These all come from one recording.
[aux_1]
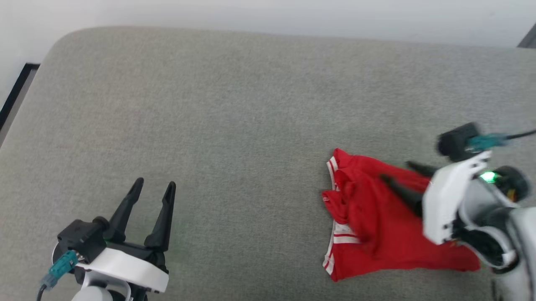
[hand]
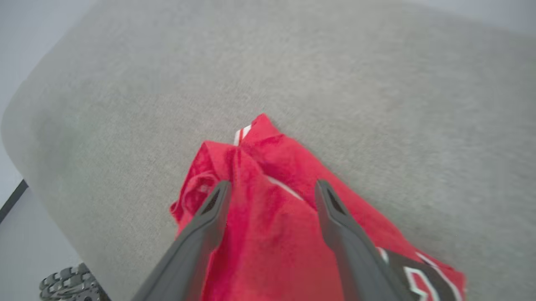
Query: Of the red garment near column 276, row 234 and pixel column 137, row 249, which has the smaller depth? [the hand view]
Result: The red garment near column 276, row 234, by the look of it.
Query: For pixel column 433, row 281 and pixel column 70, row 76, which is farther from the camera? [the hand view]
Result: Pixel column 70, row 76 sits farther back.
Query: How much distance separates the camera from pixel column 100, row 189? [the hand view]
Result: 243mm or so.
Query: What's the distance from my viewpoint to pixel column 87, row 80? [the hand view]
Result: Pixel column 87, row 80 sits about 308mm away.
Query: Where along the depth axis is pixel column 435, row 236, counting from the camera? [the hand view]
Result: Maybe 152mm.
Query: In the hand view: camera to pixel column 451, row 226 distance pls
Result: I'd say 152mm.
